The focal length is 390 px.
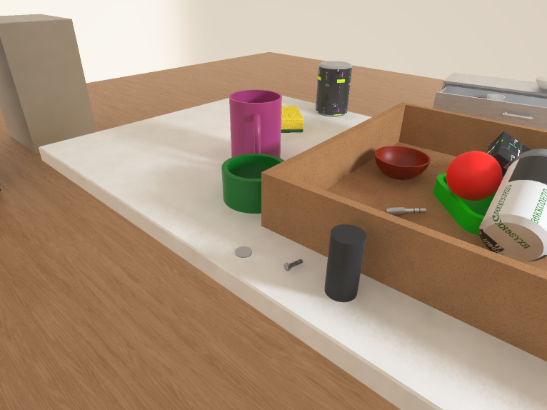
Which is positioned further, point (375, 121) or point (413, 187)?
point (375, 121)

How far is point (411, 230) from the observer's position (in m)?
0.359

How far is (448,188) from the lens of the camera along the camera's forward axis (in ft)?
1.746

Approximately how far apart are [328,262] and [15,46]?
9.013 ft

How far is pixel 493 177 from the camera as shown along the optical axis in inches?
18.78

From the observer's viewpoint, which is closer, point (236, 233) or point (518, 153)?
point (236, 233)

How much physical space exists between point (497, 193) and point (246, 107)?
35.5cm

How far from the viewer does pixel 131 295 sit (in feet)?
4.900

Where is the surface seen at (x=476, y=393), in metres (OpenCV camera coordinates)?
(0.155, 0.143, 0.300)

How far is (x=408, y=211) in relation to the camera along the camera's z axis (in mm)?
513

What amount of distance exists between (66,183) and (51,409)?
1.496 meters

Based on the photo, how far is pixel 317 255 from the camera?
444mm

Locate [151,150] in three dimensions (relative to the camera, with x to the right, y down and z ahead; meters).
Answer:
(-0.221, -0.099, 0.702)

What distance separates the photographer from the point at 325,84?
2.803 feet

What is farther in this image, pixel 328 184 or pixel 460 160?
pixel 328 184

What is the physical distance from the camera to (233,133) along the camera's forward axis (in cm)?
62.9

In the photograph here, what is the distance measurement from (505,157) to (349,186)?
0.672 ft
